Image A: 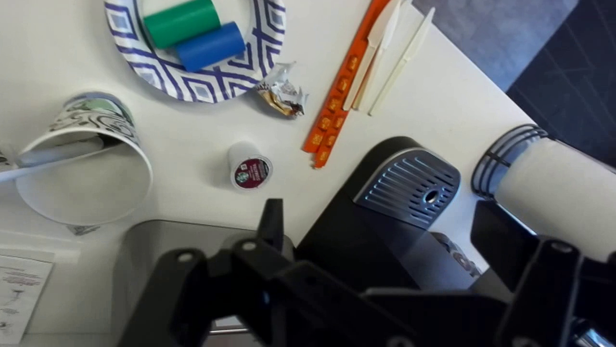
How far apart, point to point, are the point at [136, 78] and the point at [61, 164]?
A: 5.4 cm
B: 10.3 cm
B
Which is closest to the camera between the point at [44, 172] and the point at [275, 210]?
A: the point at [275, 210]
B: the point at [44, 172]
A
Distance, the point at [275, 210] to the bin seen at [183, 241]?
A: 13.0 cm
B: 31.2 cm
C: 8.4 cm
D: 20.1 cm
B
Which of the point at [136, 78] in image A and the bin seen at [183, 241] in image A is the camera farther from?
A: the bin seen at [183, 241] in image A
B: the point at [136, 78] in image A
A
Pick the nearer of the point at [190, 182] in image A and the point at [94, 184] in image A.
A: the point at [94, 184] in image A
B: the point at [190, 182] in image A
A
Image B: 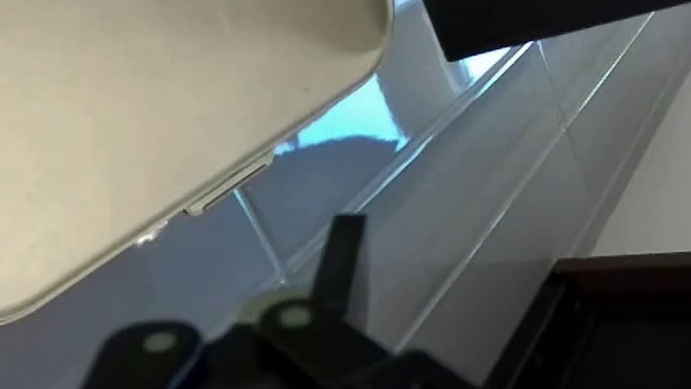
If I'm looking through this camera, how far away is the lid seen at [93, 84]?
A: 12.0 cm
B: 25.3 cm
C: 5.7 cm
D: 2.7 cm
B
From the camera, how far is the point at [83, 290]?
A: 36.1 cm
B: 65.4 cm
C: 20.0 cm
A
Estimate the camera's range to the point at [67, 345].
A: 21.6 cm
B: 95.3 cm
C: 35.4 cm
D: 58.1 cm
C
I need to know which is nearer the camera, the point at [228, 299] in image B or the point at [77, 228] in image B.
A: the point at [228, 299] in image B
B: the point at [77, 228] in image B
B
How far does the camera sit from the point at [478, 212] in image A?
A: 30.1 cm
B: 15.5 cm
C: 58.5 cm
B
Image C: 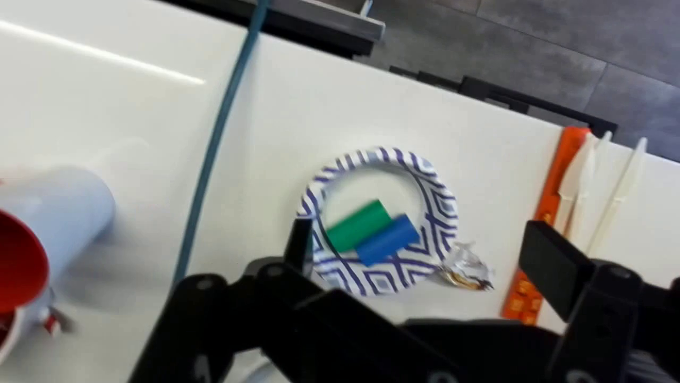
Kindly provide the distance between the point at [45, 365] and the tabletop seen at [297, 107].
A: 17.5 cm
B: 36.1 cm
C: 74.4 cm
B
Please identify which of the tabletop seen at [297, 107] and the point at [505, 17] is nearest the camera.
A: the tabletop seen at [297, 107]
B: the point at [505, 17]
A
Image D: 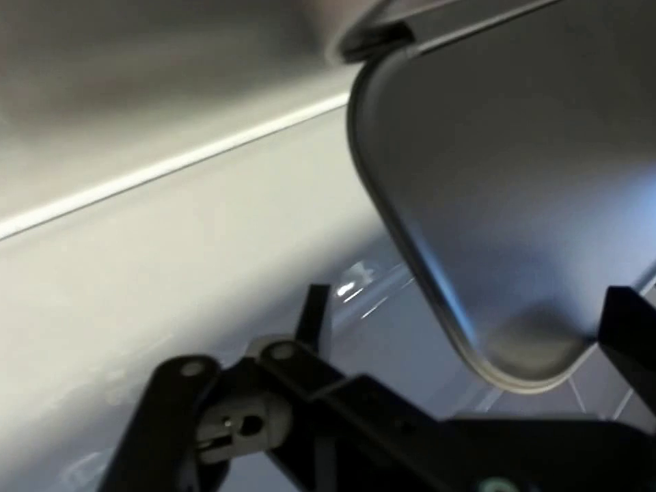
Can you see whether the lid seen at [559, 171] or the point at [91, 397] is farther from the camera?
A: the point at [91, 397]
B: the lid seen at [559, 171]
A
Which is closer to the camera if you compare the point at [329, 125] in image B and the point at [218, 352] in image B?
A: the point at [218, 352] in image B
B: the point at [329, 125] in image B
A
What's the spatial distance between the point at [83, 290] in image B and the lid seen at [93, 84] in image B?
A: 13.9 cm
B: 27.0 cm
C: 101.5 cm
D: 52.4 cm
A
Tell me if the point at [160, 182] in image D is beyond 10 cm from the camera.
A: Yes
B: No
A
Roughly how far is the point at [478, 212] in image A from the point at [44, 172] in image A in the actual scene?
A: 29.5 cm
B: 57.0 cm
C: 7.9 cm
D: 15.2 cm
A
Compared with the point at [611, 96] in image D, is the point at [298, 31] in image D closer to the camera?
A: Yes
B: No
B
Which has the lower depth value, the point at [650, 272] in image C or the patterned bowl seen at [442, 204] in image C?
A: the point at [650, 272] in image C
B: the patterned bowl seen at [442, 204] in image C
B
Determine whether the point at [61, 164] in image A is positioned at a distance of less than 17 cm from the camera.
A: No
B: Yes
A
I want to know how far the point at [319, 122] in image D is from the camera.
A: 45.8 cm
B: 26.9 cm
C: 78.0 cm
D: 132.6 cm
B
